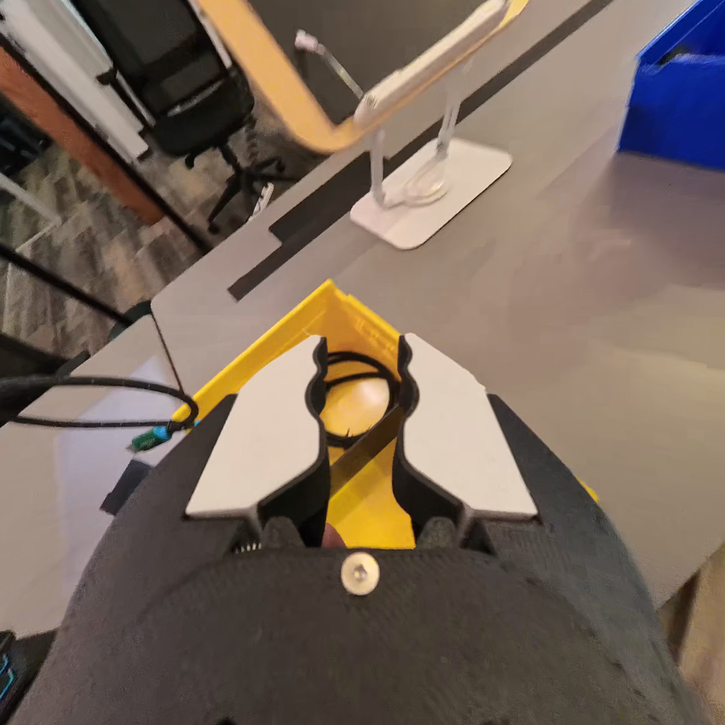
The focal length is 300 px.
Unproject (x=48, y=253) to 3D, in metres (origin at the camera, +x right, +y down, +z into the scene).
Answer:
(-2.811, -0.974, 2.720)

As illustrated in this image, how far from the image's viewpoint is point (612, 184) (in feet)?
1.270

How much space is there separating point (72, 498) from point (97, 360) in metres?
0.256

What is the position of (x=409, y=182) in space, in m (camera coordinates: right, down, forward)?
(0.076, -0.293, 0.496)

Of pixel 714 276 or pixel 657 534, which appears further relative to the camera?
pixel 714 276

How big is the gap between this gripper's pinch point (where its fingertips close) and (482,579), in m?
0.106

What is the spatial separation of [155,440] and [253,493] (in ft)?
0.940

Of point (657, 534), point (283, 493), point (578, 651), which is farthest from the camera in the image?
point (657, 534)

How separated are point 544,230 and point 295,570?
0.463m

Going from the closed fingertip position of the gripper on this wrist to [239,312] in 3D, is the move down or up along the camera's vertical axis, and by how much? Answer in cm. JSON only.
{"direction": "up", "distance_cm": 7.2}

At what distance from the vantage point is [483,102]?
553 mm

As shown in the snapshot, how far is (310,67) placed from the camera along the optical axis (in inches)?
12.24

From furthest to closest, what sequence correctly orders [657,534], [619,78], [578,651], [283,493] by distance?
[619,78], [657,534], [283,493], [578,651]

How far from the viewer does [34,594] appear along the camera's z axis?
1.289ft

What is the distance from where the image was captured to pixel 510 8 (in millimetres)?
345

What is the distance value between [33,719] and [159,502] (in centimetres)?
2.9

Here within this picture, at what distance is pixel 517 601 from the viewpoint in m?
0.046

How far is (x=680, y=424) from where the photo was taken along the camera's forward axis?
0.844 feet

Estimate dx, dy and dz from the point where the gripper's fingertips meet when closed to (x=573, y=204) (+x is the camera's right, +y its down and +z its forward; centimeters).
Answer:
(27.1, -19.4, 25.0)

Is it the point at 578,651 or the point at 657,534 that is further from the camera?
the point at 657,534

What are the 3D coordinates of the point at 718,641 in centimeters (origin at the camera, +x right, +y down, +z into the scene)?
(25.0, 19.6, 21.4)

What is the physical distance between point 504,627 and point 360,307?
0.265 meters

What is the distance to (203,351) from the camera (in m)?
0.486

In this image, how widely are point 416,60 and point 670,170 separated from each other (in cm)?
33.2

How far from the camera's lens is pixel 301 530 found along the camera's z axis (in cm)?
26.6

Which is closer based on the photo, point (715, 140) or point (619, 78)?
point (715, 140)

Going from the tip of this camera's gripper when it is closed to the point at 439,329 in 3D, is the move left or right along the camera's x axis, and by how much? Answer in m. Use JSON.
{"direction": "right", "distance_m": 0.094}
